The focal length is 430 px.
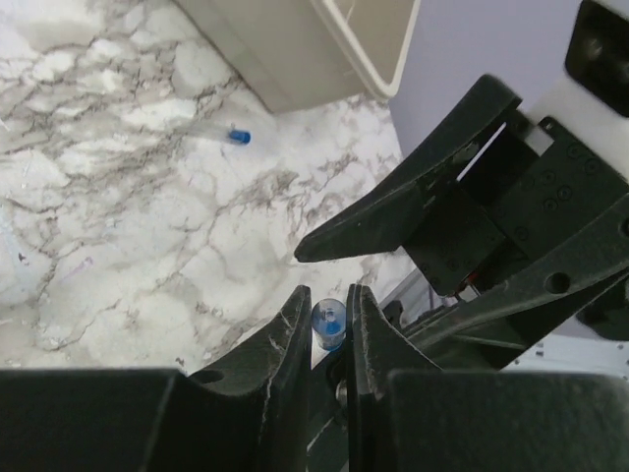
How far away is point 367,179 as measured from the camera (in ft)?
2.07

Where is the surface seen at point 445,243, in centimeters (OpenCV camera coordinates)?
(6.9, 0.4, 21.6)

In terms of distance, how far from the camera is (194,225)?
386 millimetres

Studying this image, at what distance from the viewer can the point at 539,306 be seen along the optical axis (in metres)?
0.15

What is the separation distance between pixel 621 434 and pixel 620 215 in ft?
0.49

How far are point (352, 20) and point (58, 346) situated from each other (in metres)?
0.50

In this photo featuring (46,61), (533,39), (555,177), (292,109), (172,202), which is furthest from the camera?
(533,39)

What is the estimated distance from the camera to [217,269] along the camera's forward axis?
39.7cm

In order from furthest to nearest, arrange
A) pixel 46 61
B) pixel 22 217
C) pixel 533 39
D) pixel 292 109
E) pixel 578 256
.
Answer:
pixel 533 39 > pixel 292 109 > pixel 46 61 > pixel 22 217 > pixel 578 256

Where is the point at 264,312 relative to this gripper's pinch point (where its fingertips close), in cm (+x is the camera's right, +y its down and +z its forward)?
(-5.6, 5.6, 28.3)

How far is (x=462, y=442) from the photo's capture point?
3.0 cm

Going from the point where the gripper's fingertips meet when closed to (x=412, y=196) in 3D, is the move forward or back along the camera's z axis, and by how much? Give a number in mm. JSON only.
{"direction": "forward", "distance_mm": 44}

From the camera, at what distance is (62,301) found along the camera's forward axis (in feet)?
0.97

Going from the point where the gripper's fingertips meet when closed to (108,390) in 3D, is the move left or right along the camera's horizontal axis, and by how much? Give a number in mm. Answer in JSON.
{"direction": "left", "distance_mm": 23}

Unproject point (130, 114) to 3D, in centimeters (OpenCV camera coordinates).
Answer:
(-14.6, -9.7, 35.5)

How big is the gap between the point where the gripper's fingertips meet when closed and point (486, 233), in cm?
9.3

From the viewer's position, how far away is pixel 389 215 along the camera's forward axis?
0.20m

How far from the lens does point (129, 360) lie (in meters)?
0.32

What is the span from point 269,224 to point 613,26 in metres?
0.35

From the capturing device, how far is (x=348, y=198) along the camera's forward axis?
0.58 metres

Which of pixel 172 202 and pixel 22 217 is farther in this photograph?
pixel 172 202

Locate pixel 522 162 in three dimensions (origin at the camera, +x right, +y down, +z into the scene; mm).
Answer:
(98, -35, 193)

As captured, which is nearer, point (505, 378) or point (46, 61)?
point (505, 378)

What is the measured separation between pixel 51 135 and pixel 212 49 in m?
0.19

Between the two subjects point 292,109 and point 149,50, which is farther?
point 292,109

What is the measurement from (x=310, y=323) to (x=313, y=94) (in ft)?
1.13
